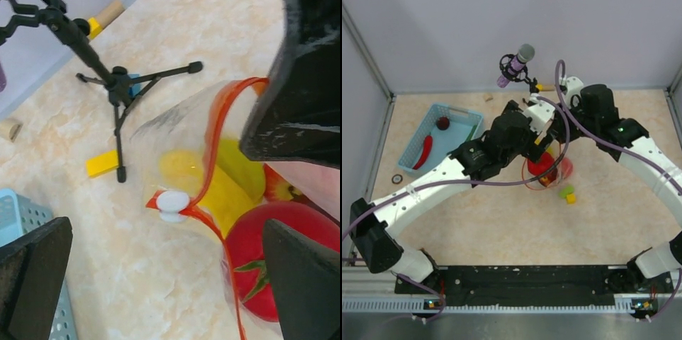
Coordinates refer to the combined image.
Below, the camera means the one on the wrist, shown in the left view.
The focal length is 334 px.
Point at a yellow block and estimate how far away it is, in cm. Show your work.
Location: (101, 163)
Endpoints: (86, 170), (117, 158)
Span in pixels = sqrt((117 - 86)^2 + (170 - 158)^2) = 33 px
True span: about 4.8 cm
Depth = focal length * true span / span in pixels = 334 * 4.8 / 33 = 48.6 cm
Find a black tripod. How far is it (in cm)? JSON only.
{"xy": [118, 81], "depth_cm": 42.3}
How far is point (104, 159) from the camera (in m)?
0.469
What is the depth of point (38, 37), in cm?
53.0
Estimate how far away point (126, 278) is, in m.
0.429
